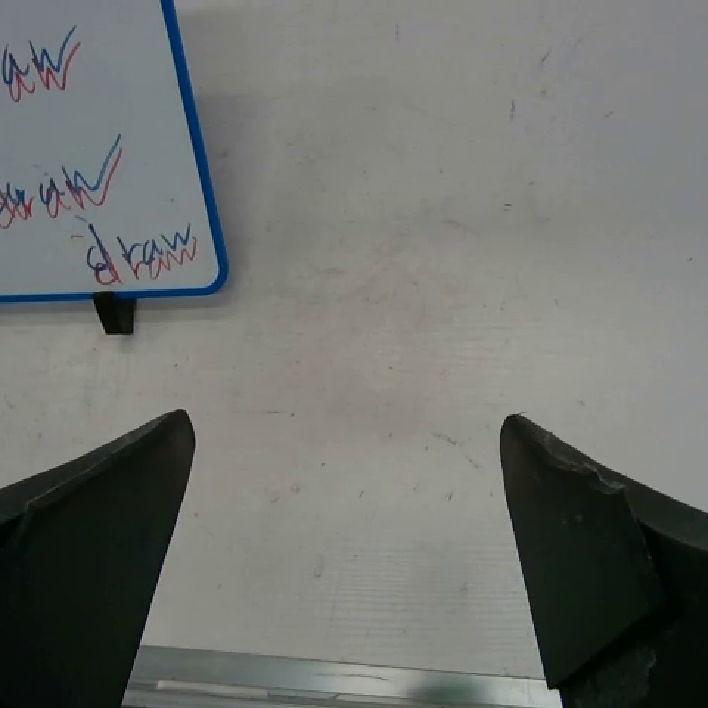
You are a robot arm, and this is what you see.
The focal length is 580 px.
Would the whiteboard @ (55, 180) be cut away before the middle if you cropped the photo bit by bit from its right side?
no
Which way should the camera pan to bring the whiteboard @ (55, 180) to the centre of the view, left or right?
left
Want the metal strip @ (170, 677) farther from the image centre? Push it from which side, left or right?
right
